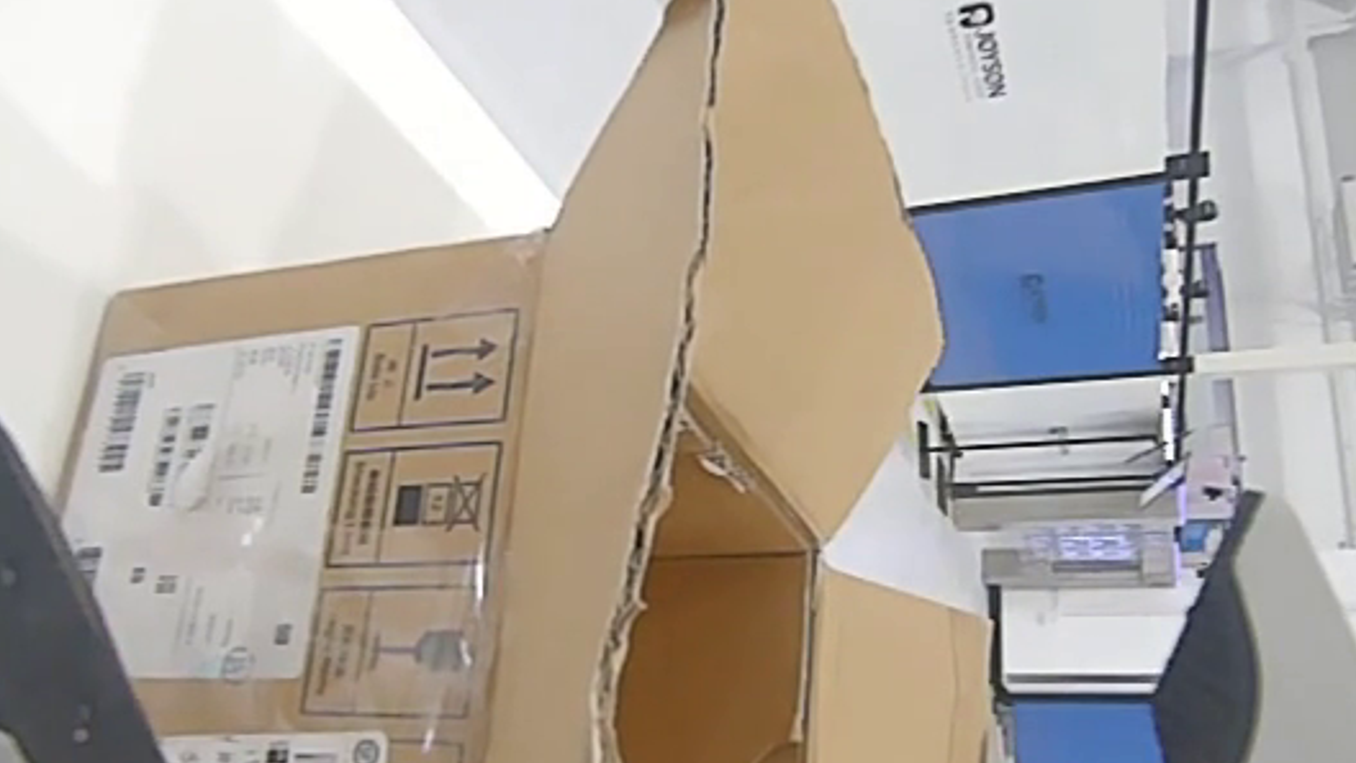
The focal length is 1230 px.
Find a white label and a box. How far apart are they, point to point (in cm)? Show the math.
White label: pixel (201, 494), depth ~ 34.2 cm
Box: pixel (360, 512), depth ~ 31.7 cm
Difference across the image ~ 5.1 cm
Depth difference = 34.2 - 31.7 = 2.5 cm
Total distance = sqrt(difference across the image**2 + depth difference**2) = sqrt(5.1**2 + 2.5**2) = 5.7 cm
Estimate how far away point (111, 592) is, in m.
0.35
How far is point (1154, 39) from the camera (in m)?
2.96
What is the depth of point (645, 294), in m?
0.23
